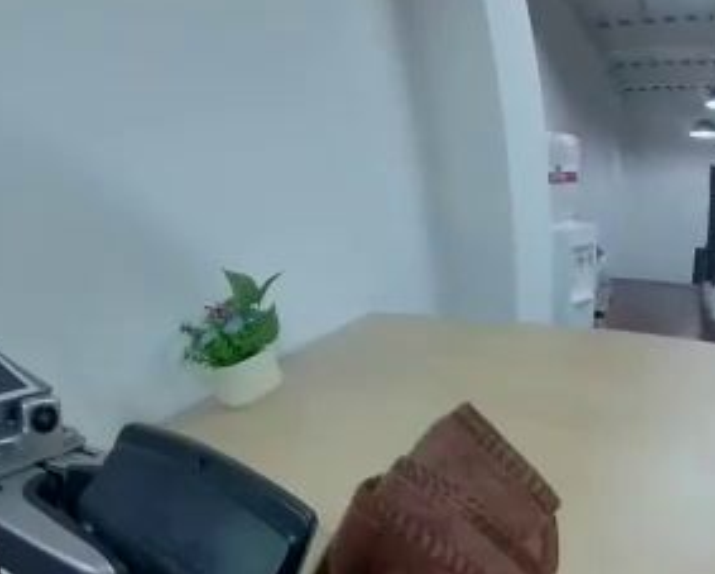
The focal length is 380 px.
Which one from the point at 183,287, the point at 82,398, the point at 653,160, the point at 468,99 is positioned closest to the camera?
the point at 82,398

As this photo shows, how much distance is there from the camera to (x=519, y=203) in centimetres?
134.8

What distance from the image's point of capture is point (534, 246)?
149.1 centimetres

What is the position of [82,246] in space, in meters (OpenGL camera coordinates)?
(-0.459, 0.093, -0.595)

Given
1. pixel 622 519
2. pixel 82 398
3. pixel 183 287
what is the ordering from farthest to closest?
pixel 183 287 > pixel 82 398 > pixel 622 519

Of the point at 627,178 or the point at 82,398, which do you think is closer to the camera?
the point at 82,398

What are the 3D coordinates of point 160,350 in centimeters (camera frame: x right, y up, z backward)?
(-37.2, -10.2, -67.9)

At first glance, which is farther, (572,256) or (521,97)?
(572,256)

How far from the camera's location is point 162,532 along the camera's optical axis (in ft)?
0.43

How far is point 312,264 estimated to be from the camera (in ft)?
3.18

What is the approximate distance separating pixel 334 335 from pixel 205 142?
52.2cm

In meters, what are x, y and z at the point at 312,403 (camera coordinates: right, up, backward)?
(-0.079, -0.192, -0.618)

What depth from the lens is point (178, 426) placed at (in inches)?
24.70

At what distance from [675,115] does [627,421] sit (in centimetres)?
681.5

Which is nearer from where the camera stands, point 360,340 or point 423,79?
point 360,340

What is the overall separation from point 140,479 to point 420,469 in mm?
141

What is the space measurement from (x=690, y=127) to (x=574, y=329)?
21.271ft

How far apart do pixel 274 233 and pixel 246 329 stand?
311 millimetres

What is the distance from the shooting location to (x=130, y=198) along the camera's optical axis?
66.1cm

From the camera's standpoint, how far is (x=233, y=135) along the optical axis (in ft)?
2.70

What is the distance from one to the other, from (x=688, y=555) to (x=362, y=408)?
1.521ft

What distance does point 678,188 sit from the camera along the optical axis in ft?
15.85

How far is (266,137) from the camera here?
88.6 centimetres
